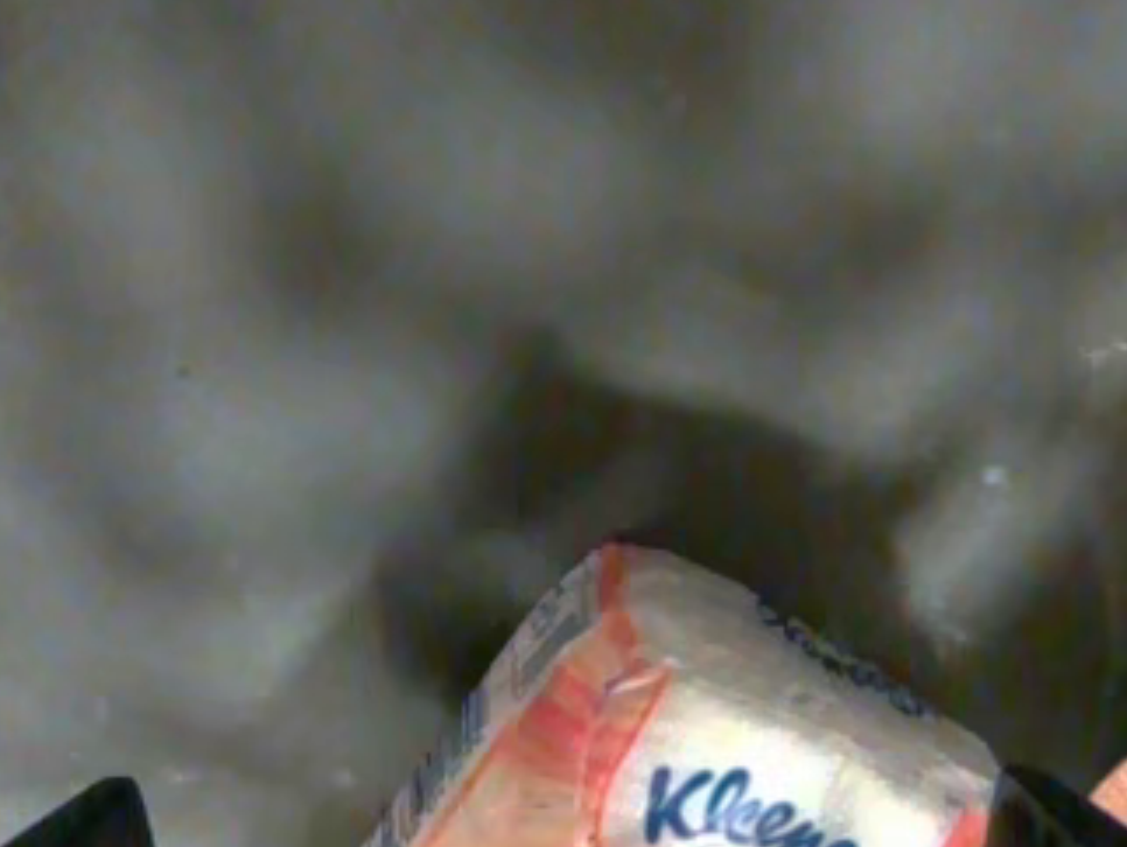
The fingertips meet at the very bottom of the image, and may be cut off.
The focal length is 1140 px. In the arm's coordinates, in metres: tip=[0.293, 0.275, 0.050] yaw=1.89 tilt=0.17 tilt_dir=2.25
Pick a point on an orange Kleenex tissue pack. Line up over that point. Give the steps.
Orange Kleenex tissue pack: pixel (750, 799)
Where the gripper would land: (540, 714)
Offset right in the image ≈ 0.021 m
Offset up in the image ≈ -0.009 m
Image right, in the arm's axes = (cos(yaw), sin(yaw)) = (cos(1.89), sin(1.89)) = (-0.314, 0.949)
Image up, in the arm's axes = (-sin(yaw), cos(yaw)) = (-0.949, -0.314)
Move = offset right * image right + offset up * image up = 0.021 * (-0.314, 0.949) + (-0.009) * (-0.949, -0.314) = (0.002, 0.023) m
Target = tip + move = (0.293, 0.275) + (0.002, 0.023) = (0.295, 0.298) m
Length of the move = sqrt(0.002^2 + 0.023^2) = 0.023 m
Lined up before moving (within 0.02 m)? 0.023 >= 0.02, so no
